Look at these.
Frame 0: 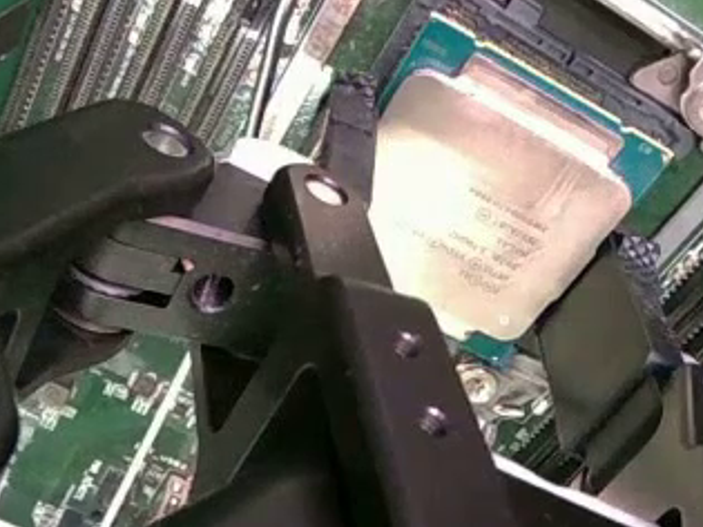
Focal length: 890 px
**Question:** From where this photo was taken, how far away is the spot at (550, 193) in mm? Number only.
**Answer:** 139

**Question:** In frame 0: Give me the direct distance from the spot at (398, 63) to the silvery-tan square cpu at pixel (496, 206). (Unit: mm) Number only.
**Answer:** 28

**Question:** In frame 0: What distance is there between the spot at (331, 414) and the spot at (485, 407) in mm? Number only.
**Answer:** 105

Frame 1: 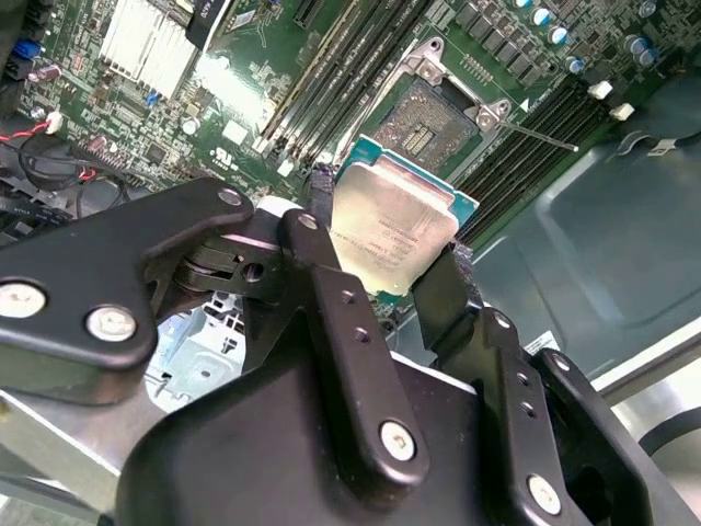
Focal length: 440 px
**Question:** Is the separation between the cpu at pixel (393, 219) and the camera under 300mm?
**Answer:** yes

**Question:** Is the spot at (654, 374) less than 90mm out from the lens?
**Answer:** no

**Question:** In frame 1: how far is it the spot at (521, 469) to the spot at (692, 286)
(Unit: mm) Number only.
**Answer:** 158

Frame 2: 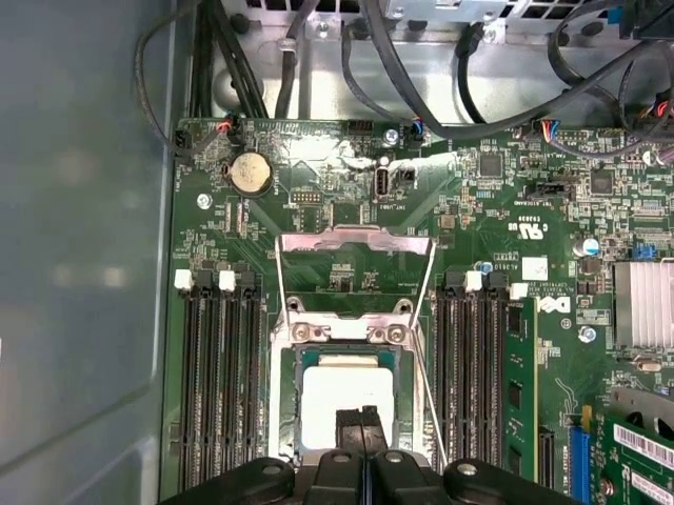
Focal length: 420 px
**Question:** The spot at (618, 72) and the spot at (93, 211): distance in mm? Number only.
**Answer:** 256

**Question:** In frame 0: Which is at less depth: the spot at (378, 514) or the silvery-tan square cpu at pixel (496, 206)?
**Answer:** spot at (378, 514)

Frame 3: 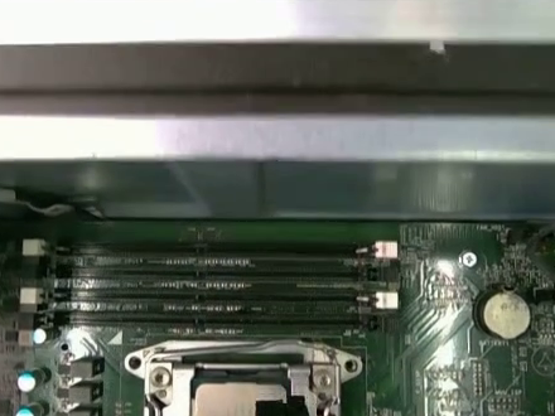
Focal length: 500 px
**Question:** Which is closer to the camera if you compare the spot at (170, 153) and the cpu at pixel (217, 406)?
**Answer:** spot at (170, 153)

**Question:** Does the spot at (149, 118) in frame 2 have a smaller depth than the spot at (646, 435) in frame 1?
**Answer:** yes

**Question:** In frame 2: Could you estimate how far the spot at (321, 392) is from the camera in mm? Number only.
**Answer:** 198

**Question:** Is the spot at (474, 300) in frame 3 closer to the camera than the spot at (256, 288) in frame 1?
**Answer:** no

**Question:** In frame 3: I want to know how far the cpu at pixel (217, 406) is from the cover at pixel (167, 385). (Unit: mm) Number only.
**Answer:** 23

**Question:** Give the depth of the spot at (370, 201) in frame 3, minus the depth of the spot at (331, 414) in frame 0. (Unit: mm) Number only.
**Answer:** 105

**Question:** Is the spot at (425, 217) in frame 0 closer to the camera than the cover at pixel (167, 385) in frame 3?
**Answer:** yes

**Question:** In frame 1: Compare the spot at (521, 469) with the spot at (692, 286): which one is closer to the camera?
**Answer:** spot at (521, 469)

